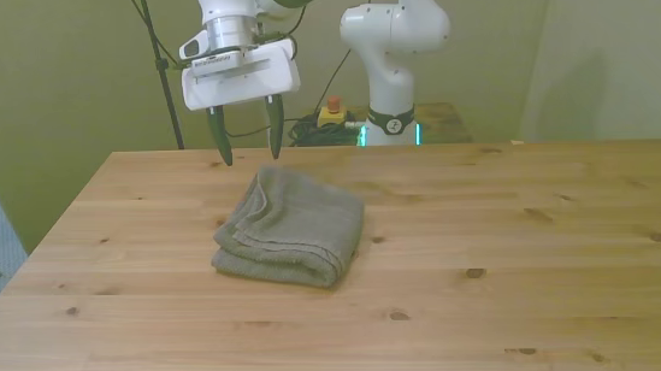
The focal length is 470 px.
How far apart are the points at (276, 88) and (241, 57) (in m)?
0.076
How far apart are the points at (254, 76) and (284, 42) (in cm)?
7.0
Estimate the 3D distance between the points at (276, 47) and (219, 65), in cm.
10.3
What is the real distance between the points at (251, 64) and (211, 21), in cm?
8.7
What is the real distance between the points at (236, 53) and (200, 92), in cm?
9.3
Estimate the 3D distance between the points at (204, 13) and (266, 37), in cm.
10.4
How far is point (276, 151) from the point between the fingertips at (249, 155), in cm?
4.8
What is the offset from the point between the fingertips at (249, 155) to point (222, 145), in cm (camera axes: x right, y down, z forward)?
-4.6, -1.8, 0.2
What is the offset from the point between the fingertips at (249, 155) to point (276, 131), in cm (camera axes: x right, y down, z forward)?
4.6, -3.8, -2.0
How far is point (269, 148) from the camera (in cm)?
75.7
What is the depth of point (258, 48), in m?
0.732
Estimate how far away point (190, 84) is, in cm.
78.2
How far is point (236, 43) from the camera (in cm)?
72.5
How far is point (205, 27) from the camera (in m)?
0.735
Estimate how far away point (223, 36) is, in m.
0.722
